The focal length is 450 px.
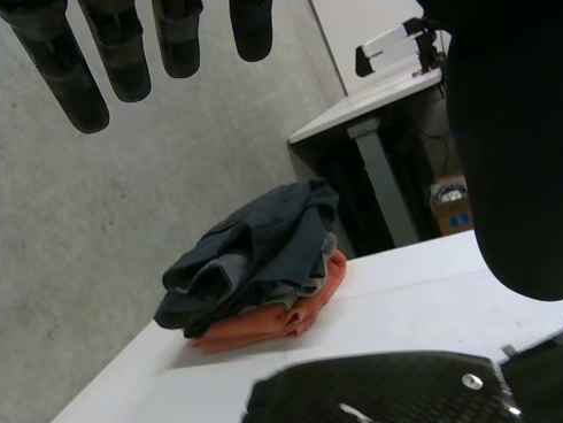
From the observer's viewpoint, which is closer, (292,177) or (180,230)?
(180,230)

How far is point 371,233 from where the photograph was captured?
1920 millimetres

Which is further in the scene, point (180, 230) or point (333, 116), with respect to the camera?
point (333, 116)

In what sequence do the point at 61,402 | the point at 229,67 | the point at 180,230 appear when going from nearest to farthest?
the point at 61,402, the point at 180,230, the point at 229,67

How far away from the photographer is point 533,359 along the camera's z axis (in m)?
0.164

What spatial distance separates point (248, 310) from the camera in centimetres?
57.8

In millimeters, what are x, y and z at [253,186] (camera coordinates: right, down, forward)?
(-90, -77, 1427)

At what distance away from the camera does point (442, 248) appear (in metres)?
0.633

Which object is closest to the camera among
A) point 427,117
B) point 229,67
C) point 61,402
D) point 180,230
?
point 61,402

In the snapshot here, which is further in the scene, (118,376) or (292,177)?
(292,177)

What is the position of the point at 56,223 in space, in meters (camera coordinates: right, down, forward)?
(-0.390, 0.021, 0.768)

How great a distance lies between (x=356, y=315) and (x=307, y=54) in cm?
195.1

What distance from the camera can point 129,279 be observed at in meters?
0.873

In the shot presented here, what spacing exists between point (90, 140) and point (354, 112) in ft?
3.332

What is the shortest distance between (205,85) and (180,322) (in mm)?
924

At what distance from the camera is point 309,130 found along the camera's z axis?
1.738 m

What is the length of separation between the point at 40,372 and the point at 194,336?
26.9 cm

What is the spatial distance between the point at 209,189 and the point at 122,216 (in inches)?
13.30

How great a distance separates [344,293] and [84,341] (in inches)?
17.80

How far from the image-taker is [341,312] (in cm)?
58.7

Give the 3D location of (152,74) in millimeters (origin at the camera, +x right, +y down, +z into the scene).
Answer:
(-323, -342, 1131)

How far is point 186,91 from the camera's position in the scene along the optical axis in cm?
124.5

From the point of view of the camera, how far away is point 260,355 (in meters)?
0.567
